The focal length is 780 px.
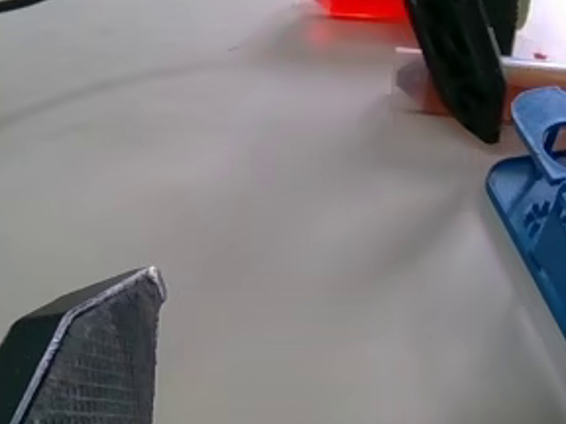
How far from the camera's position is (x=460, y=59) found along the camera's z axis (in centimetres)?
30.8

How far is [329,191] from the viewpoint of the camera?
31.5 centimetres

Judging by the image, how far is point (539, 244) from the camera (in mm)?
278

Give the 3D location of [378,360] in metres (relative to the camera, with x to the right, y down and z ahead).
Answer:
(0.033, 0.051, 0.263)

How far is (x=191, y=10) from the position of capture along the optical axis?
0.39 metres

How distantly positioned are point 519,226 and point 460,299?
0.135 ft

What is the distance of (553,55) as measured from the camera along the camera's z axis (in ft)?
1.26

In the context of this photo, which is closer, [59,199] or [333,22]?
[59,199]

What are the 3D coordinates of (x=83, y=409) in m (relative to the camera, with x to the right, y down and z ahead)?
(-0.019, 0.019, 0.076)

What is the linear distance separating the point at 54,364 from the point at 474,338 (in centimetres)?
22.1

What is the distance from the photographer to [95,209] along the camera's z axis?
0.30 metres

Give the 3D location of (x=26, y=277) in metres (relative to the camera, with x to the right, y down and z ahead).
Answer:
(-0.090, 0.023, 0.279)

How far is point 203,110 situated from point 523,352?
0.554 ft

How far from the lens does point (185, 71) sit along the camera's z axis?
0.36 meters

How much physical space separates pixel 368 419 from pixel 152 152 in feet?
0.47

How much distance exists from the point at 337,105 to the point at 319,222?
7.2cm

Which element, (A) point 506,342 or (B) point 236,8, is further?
(B) point 236,8

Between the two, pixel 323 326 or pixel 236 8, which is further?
pixel 236 8

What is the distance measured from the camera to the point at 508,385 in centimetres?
25.9

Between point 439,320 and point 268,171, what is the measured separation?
9.5cm

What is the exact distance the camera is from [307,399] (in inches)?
9.88
